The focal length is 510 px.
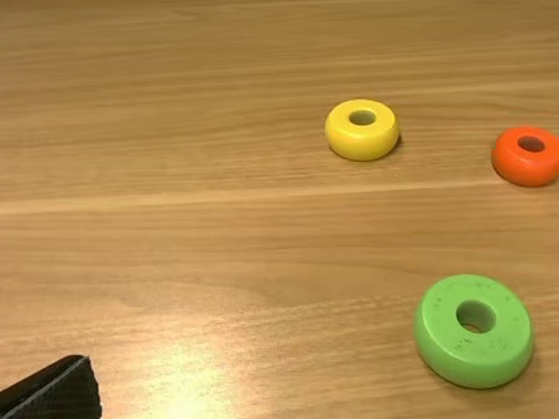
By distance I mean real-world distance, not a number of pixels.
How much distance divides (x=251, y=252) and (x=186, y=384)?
7.9 centimetres

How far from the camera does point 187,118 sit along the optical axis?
0.378 m

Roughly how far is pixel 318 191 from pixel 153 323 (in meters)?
0.122

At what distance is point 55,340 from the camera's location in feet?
0.823

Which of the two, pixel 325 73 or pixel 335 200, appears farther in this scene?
pixel 325 73

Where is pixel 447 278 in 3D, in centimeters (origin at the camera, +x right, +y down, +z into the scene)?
(7.9, 3.3, 23.4)

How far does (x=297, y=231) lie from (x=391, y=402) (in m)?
0.110

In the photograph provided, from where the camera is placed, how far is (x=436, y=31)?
455 millimetres

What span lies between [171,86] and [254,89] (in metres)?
0.065

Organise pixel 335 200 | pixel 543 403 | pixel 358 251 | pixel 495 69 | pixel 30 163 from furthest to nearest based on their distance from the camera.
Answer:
pixel 495 69 > pixel 30 163 > pixel 335 200 > pixel 358 251 > pixel 543 403

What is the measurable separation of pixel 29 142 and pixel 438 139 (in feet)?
0.920

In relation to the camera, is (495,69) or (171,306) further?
(495,69)

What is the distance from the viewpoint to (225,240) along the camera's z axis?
28.9 cm

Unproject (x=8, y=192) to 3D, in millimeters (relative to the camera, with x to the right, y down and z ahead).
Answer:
(-166, -10, 331)

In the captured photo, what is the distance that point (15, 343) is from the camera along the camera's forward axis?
0.251 m

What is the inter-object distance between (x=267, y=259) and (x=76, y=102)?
221 mm

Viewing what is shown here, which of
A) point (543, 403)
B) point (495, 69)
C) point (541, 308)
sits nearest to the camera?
point (543, 403)

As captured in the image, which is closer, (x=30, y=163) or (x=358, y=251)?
(x=358, y=251)

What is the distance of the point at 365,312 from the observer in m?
0.247

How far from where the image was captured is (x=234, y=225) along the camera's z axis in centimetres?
29.7

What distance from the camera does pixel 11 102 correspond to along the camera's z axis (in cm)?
40.8

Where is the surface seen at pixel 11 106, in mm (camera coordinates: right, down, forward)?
(-201, -78, 405)

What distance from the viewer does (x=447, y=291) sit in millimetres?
228
